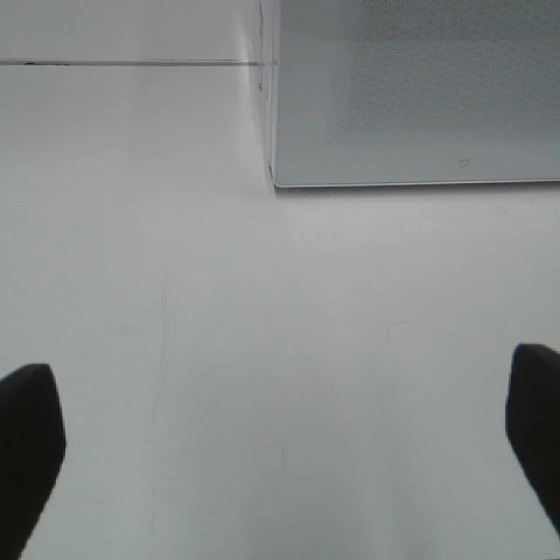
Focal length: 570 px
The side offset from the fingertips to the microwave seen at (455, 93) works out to 14.1 centimetres right.
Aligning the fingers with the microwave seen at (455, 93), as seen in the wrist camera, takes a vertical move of 2.8 centimetres up.
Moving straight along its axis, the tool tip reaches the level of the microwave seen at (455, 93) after 38.1 centimetres.
